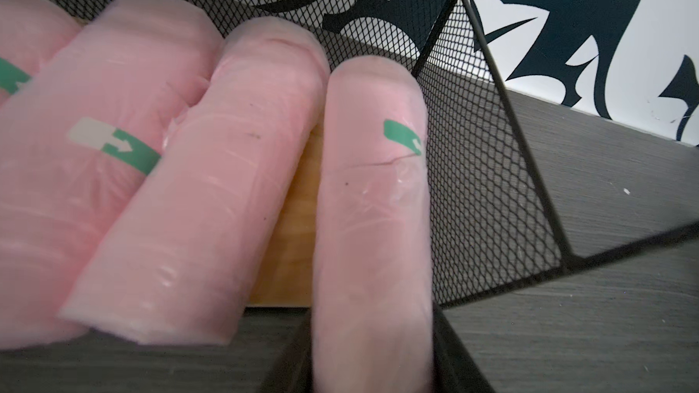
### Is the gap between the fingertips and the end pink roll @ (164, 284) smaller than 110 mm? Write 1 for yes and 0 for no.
1

